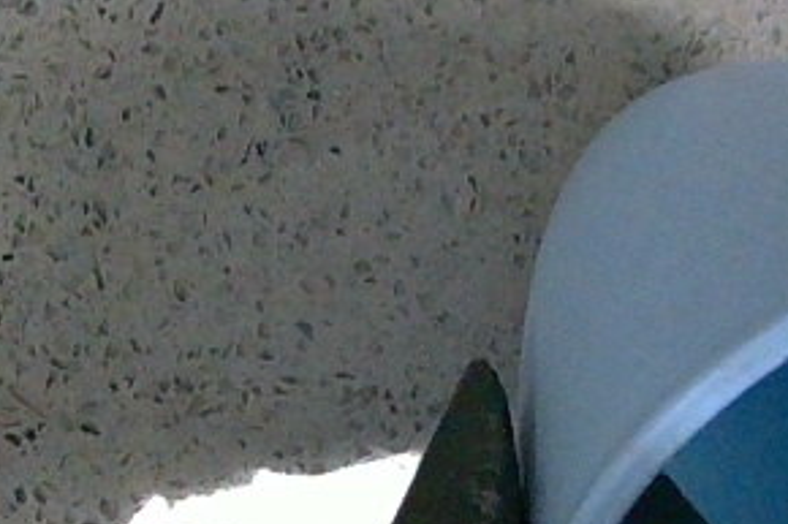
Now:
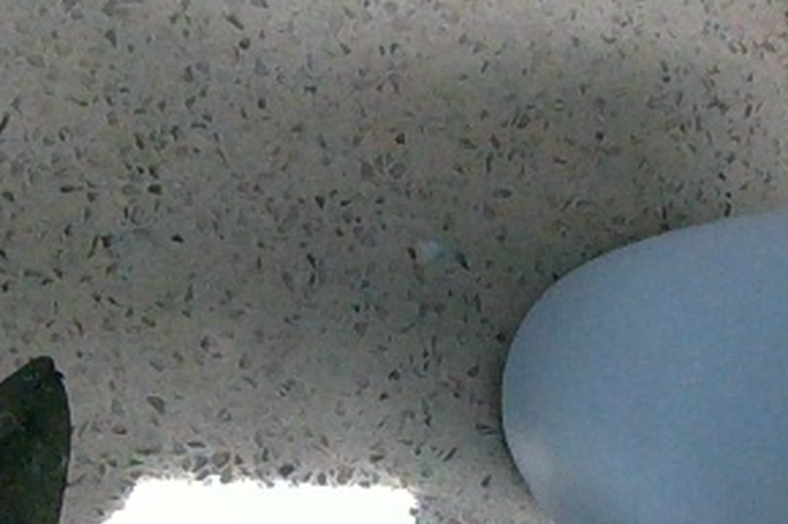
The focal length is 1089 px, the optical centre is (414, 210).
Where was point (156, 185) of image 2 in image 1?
[315, 91]
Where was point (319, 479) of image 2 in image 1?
hidden
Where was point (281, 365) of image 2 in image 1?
[436, 295]
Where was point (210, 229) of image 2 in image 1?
[370, 143]
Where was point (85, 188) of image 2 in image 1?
[241, 89]
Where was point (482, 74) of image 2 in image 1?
out of view
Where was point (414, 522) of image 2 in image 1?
hidden
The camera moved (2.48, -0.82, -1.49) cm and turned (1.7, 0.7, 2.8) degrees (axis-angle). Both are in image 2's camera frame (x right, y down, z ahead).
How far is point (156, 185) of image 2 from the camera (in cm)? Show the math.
Same point in image 1: (315, 91)
Lens distortion: small
With the camera's turn undone = (315, 91) rotated by (-1.7, -0.7, -2.8) degrees = (297, 129)
Disparity in x = 297 - 156 = 141 px
Pixels from centre = 297 - 414 = -117 px
Depth = (focal length × move right - pixels from centre × move ahead) / disparity = (1089 × 2.48 - (-117) × (-1.49)) / 141 = (2700.72 - 174.33) / 141 = 2526.39 / 141 = 17.9 cm
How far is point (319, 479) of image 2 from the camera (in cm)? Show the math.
Same point in image 1: hidden, so can't triangulate
Estimated depth ≈ 18.7 cm
